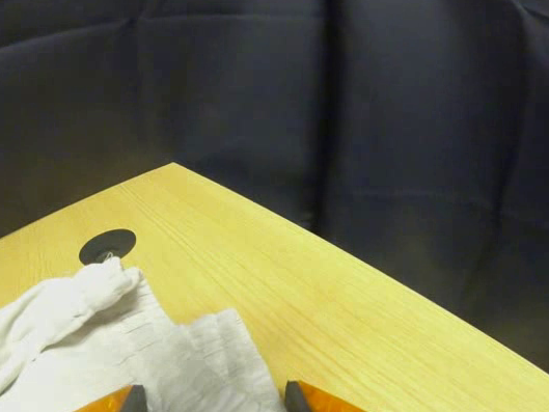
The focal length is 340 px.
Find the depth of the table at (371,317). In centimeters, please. 17.4 centimeters
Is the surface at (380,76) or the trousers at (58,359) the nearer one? the trousers at (58,359)
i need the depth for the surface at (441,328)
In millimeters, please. 161 millimeters
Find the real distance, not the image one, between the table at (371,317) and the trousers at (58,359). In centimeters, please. 17.2 centimeters
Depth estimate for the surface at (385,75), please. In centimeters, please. 40.5 centimeters
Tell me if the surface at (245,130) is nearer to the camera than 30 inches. yes
